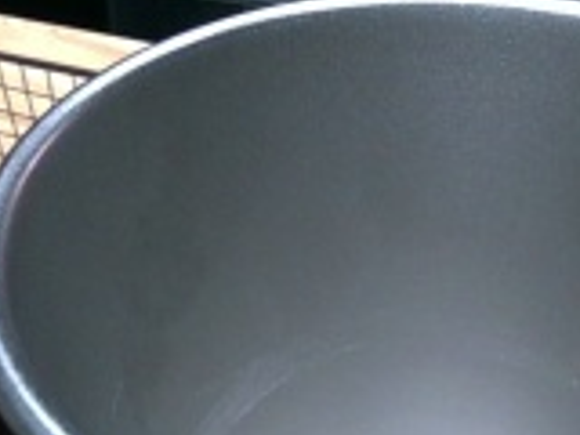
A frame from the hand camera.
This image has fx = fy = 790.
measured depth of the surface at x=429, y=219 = 11.8 cm
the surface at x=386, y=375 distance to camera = 13.2 cm
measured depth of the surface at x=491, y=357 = 12.7 cm
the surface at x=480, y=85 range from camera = 10.6 cm
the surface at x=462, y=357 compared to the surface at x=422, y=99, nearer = The surface at x=422, y=99
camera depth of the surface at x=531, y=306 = 11.9 cm
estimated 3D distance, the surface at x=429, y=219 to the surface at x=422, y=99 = 1.9 cm
